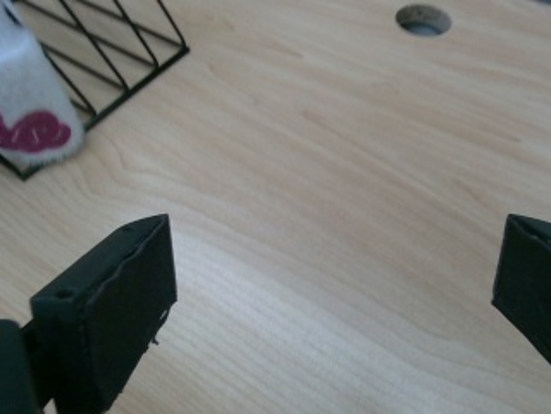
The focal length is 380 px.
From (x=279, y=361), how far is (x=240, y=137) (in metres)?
0.149

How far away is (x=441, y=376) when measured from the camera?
0.577 ft

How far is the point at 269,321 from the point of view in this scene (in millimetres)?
195

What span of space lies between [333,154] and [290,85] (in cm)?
7.4

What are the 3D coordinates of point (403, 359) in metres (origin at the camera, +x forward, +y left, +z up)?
(0.181, -0.064, -0.076)

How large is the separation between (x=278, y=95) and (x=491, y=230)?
6.84 inches

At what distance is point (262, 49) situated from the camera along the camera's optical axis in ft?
1.023

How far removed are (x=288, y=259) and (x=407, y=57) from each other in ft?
0.655

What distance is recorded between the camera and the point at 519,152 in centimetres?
24.2

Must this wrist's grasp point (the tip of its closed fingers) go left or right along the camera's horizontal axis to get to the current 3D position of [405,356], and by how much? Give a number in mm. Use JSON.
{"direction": "right", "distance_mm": 48}

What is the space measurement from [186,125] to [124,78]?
0.250 feet

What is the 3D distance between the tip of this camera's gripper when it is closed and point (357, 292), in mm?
101

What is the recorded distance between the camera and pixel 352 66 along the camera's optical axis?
0.295 m

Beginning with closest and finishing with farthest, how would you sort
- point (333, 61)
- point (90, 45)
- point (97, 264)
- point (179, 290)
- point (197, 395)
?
point (97, 264) → point (197, 395) → point (179, 290) → point (333, 61) → point (90, 45)

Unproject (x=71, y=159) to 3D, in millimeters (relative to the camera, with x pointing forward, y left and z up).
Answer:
(261, 137, 32)

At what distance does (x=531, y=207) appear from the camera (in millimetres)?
220

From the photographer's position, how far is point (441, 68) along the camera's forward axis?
288 mm

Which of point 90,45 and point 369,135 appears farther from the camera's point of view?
point 90,45

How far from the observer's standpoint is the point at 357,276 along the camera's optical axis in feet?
0.672

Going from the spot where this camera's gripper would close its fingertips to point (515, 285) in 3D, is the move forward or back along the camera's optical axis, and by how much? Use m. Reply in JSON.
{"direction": "back", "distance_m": 0.032}

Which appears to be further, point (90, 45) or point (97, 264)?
point (90, 45)

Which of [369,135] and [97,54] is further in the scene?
[97,54]

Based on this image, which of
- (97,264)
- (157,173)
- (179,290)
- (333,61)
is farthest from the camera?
(333,61)

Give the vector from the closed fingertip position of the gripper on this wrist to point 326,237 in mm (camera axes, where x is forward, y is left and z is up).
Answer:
(107, -13, -11)

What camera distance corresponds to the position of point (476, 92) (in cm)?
27.3

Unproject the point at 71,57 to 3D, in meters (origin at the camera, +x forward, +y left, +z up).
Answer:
(0.318, 0.167, 0.122)

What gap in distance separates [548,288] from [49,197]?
264mm
